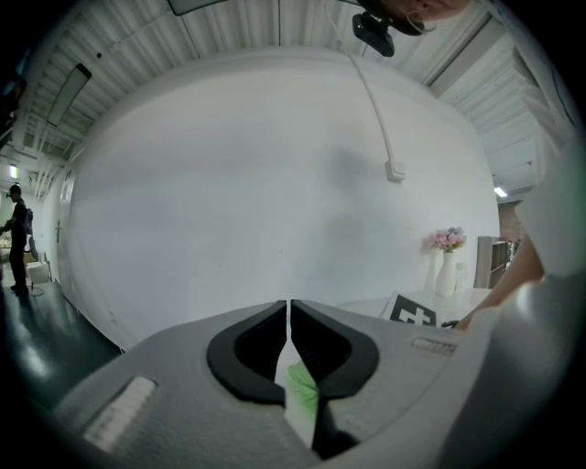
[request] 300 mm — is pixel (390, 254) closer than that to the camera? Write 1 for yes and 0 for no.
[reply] 0
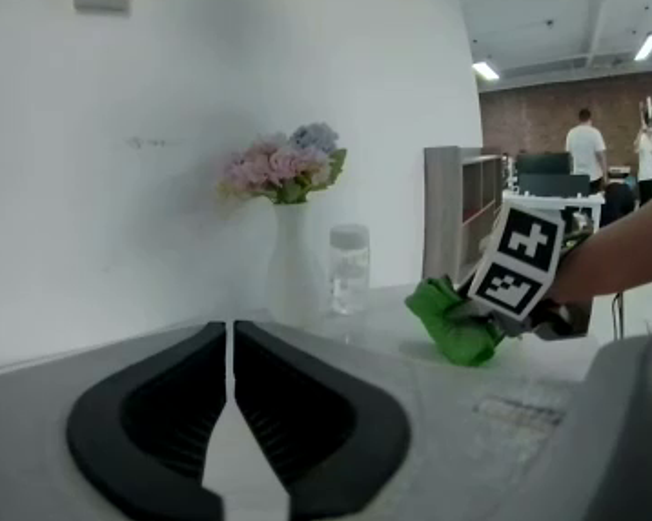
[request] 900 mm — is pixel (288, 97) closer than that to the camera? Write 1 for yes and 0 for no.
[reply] 1
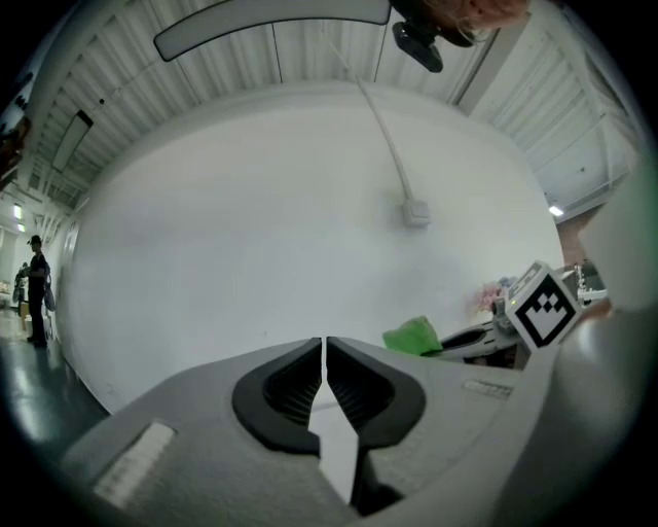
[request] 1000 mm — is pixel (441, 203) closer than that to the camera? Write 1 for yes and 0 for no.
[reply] 1
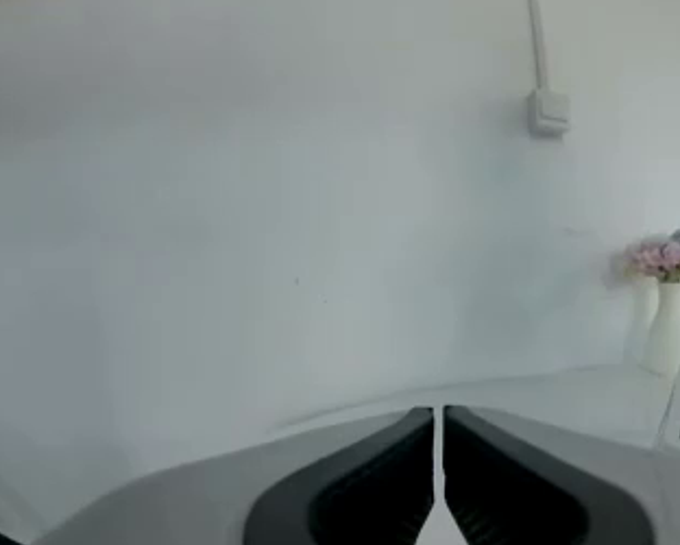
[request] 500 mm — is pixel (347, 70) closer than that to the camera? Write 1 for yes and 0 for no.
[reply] 0
